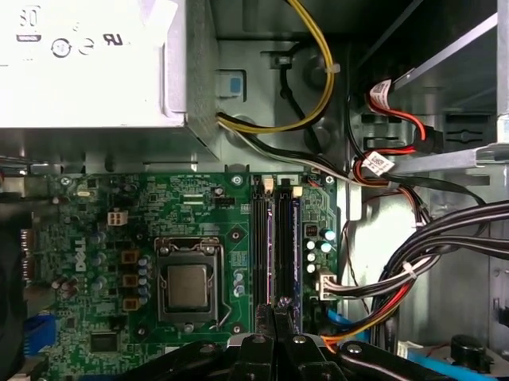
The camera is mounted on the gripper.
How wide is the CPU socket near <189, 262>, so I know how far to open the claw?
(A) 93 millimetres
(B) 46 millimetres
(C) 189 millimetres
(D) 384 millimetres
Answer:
B
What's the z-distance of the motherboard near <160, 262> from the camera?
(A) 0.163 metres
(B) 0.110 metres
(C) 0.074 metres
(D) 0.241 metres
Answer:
D
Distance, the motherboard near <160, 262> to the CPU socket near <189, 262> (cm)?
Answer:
2.3 centimetres
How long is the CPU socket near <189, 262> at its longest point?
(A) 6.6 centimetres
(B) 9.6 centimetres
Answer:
A
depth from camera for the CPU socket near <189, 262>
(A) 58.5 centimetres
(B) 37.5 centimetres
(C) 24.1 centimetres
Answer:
C
